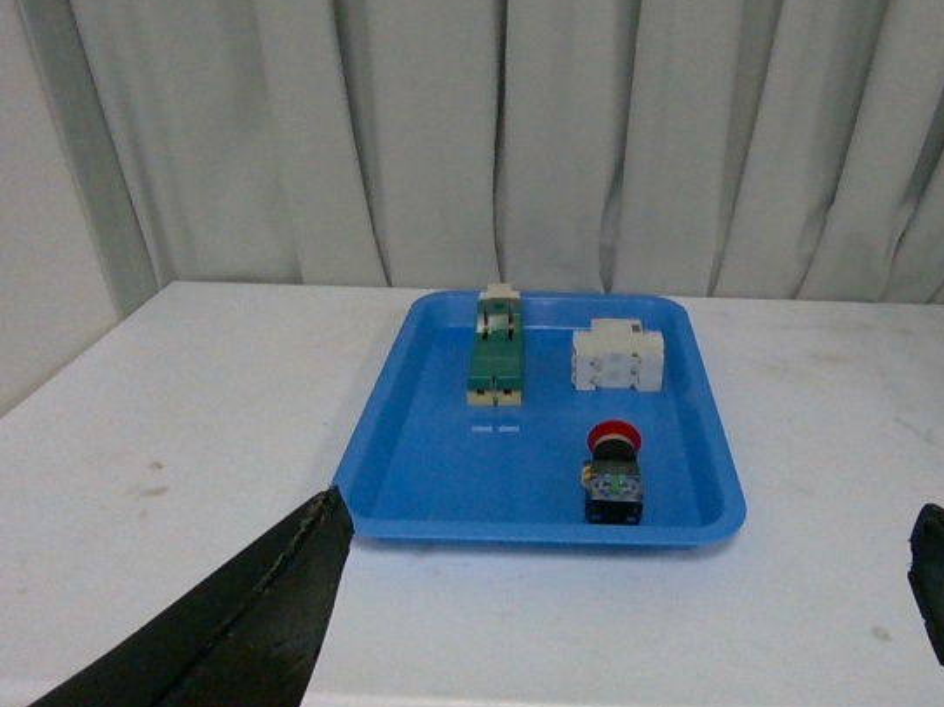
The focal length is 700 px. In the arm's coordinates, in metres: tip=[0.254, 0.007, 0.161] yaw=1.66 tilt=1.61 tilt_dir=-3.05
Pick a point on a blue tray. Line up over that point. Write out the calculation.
Blue tray: at (436, 467)
Spot straight below the gripper: below the image
Error right in the image ≈ -0.089 m
Error up in the image ≈ 0.327 m
Image right, in the arm's axes = (cos(yaw), sin(yaw)) = (cos(1.66), sin(1.66)) = (-0.089, 0.996)
Image up, in the arm's axes = (-sin(yaw), cos(yaw)) = (-0.996, -0.089)
Move = error right * image right + error up * image up = -0.089 * (-0.089, 0.996) + 0.327 * (-0.996, -0.089) = (-0.318, -0.118) m
Goal = tip + move = (0.254, 0.007) + (-0.318, -0.118) = (-0.064, -0.111) m
Length of the move = sqrt((-0.318)^2 + (-0.118)^2) = 0.339 m
Lined up before the move (within 0.02 m)? 0.339 >= 0.02, so no
